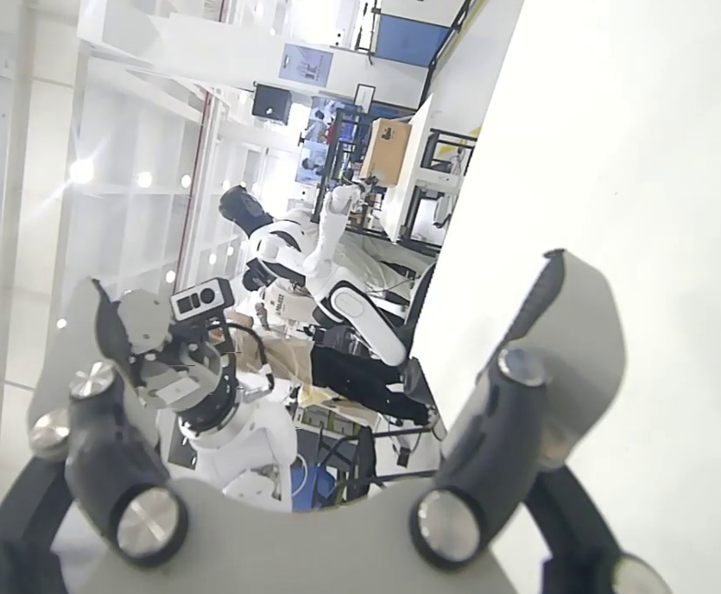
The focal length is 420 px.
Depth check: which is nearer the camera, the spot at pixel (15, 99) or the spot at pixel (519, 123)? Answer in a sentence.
The spot at pixel (519, 123) is in front.
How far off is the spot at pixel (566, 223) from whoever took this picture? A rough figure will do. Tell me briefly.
Roughly 33cm.
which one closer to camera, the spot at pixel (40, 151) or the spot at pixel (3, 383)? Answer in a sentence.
I'd say the spot at pixel (40, 151).
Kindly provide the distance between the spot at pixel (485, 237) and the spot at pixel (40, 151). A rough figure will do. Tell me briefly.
351cm
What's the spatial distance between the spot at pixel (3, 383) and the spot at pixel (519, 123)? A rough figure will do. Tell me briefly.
roughly 429cm
